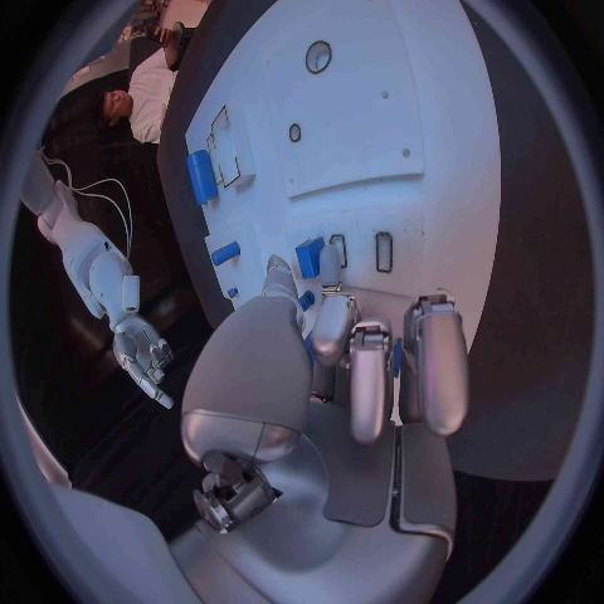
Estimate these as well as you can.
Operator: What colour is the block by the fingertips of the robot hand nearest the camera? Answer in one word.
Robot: Blue
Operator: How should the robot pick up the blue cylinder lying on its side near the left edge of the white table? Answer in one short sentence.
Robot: Grip it gently across its curved sides so that it doesn't roll away.
Operator: By what amount is the spot at [384, 212] deeper than the spot at [417, 141]? (Unit: cm)
Robot: 3.1
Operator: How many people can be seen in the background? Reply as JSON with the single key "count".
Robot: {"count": 1}
Operator: What's the distance to the small blue block at [311, 258] from the camera position? (Unit: cm)
Robot: 12.6
Operator: Using depth, how far is the small blue block at [311, 258] from the spot at [384, 212]? (Unit: cm)
Robot: 5.9
